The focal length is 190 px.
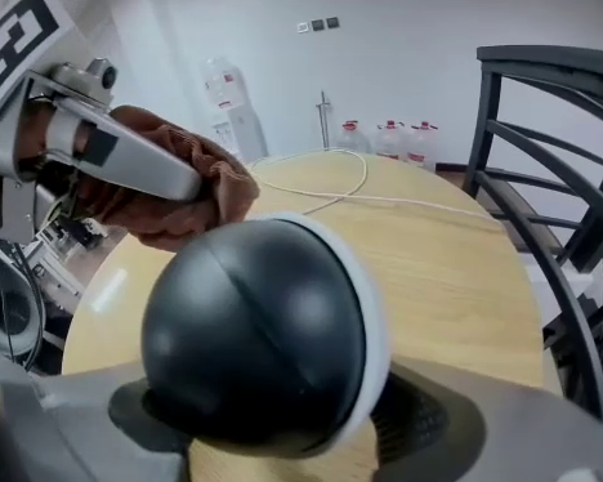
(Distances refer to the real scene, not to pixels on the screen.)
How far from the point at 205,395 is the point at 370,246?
0.545ft

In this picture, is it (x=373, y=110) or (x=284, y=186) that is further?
(x=373, y=110)

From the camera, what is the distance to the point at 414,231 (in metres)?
0.184

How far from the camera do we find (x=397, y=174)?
278 millimetres

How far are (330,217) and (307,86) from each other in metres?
1.794

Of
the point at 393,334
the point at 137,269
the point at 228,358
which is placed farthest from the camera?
the point at 137,269

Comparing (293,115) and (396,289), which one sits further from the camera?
(293,115)

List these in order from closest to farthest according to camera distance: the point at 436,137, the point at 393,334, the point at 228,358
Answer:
the point at 228,358
the point at 393,334
the point at 436,137

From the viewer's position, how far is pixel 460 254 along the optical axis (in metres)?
0.152

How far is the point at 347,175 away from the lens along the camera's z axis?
0.295m

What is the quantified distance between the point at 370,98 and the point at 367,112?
0.401ft

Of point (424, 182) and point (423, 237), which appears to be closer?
point (423, 237)

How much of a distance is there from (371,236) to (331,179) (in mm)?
138

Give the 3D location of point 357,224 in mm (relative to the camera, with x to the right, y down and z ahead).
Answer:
(59, -17, 204)

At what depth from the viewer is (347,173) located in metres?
0.301

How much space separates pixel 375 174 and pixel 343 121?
1.645m

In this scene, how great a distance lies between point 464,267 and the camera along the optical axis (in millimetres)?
141

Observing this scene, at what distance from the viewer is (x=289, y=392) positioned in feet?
0.201

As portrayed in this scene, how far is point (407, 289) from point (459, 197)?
16.9 centimetres

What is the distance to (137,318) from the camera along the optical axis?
152mm

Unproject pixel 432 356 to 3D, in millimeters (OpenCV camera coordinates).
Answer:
(85, 71, 100)

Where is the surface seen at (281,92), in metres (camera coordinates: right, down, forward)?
(-0.153, -1.329, 1.527)

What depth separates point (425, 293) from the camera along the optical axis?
0.132m
